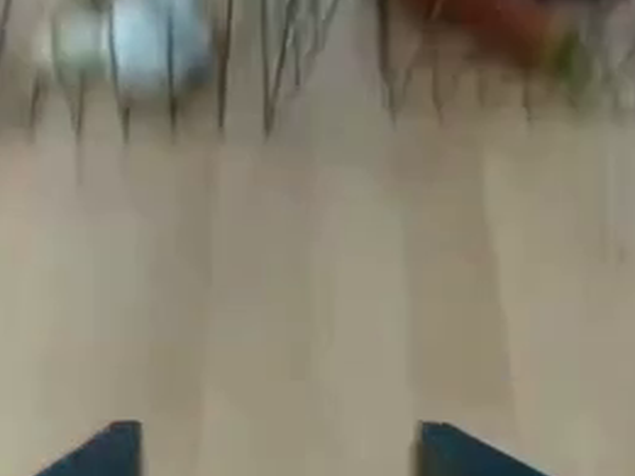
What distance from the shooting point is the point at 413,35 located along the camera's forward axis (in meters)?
0.48

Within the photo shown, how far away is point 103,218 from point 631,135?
0.952 feet

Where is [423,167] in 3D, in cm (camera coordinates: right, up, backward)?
(5.3, 3.6, -43.2)

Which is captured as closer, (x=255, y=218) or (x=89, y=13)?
(x=255, y=218)

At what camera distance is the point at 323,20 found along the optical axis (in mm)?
477

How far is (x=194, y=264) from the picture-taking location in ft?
1.24

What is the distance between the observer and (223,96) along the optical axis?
0.43 metres

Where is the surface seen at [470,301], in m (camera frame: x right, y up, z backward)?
(0.071, -0.031, -0.392)

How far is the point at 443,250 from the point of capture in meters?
0.41

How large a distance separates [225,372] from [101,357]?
5.6 centimetres

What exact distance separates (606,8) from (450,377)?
26.5 cm

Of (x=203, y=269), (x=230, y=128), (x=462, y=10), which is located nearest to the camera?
(x=203, y=269)

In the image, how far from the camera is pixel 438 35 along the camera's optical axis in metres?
0.48

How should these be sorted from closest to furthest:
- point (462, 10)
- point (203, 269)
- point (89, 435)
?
1. point (89, 435)
2. point (203, 269)
3. point (462, 10)

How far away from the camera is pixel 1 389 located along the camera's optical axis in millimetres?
326

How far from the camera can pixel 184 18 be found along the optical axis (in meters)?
0.42

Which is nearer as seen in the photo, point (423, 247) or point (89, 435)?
point (89, 435)

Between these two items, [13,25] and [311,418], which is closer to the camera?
[311,418]

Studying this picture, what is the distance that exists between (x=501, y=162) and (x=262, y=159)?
0.13m

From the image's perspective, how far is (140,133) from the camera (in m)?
0.41

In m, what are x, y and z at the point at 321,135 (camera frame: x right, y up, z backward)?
(0.000, 0.053, -0.432)

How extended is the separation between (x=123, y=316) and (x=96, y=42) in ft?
0.52

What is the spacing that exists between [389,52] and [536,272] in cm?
15.3
